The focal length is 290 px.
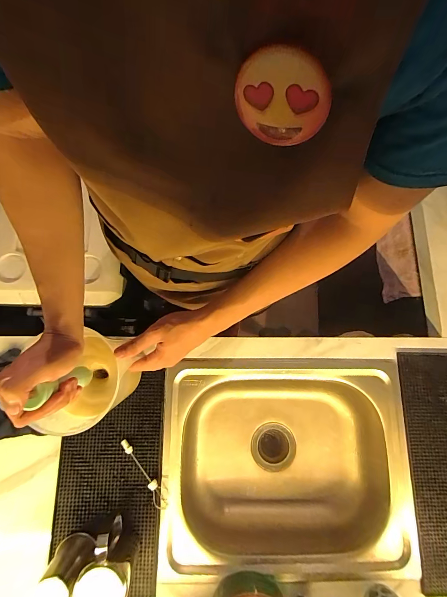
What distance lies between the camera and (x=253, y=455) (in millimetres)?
698

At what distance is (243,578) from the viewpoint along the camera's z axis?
532 millimetres

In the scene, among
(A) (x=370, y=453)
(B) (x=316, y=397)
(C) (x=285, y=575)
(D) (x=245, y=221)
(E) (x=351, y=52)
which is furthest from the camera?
(B) (x=316, y=397)

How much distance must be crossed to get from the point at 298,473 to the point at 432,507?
0.26 m

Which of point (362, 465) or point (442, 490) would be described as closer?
point (442, 490)

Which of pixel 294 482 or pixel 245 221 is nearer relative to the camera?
pixel 245 221

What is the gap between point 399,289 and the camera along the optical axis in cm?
79.1

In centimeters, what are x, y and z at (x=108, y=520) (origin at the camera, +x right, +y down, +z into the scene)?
(-21.4, 41.2, 54.2)

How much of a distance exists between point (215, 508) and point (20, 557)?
0.36 metres

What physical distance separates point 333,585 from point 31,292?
33.26 inches

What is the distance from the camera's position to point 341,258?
0.34m

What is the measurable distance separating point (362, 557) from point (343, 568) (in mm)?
42

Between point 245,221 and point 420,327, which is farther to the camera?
point 420,327

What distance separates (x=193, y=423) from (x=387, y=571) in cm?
44.8

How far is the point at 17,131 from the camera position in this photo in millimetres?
302

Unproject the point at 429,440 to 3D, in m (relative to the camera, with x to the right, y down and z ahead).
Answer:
(0.422, 0.290, 0.597)

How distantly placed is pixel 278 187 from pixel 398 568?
70.8cm

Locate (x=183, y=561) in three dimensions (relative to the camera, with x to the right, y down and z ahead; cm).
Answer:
(-7.4, 48.4, 53.9)

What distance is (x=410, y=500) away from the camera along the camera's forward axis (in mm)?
559

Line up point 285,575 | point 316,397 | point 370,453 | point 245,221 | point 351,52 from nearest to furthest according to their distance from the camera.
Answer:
point 351,52, point 245,221, point 285,575, point 370,453, point 316,397

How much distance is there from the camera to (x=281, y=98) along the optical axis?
0.17m

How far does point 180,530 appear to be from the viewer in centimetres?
54.6

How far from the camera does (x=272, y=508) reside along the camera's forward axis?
25.82 inches
